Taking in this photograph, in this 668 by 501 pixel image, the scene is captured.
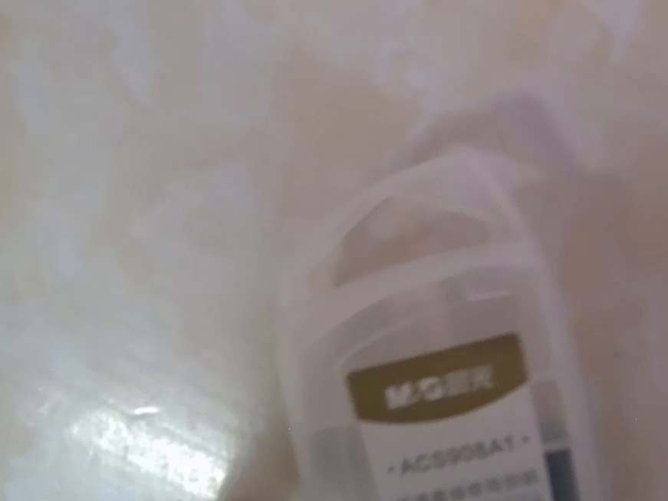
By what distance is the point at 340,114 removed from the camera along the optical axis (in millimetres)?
86

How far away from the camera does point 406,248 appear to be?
8.5 centimetres

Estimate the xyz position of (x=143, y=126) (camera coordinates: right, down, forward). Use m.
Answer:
(-0.030, -0.018, 0.093)

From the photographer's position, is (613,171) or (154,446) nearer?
(613,171)

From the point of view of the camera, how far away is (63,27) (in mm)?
94

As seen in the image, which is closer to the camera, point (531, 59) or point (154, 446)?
point (531, 59)

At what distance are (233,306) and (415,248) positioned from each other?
3.3 cm

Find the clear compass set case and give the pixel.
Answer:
(319, 375)

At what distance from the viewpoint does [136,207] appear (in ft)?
0.311

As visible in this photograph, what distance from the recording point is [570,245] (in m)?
0.080

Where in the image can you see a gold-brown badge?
(434, 375)

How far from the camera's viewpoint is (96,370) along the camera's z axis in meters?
0.100

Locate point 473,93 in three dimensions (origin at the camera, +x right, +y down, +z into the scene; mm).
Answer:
(22, -23, 81)

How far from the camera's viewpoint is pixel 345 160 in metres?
0.086

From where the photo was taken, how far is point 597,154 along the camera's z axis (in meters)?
0.077

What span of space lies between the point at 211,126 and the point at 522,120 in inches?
1.96

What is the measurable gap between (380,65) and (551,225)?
1.41 inches

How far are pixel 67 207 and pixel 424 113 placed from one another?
6.2 cm
